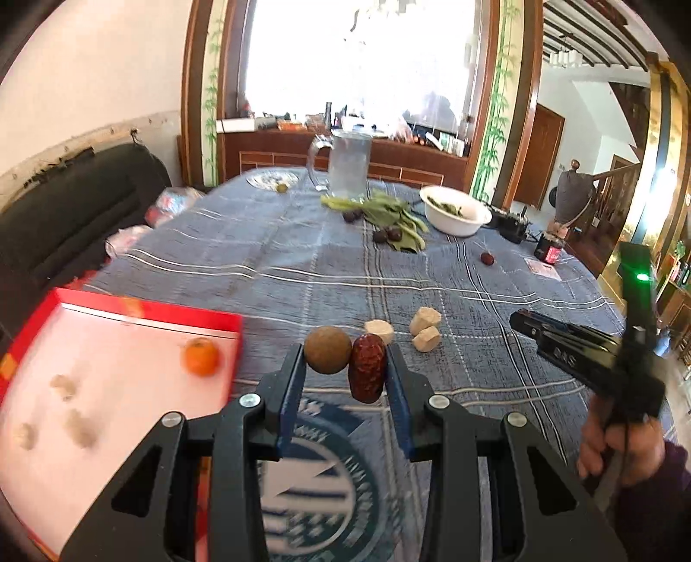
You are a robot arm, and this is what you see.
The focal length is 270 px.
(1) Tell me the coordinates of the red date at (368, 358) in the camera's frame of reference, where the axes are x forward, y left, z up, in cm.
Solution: 10.7, -1.1, -3.0
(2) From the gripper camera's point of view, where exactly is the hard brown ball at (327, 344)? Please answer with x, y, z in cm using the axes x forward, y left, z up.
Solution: 10.8, 0.6, -2.4
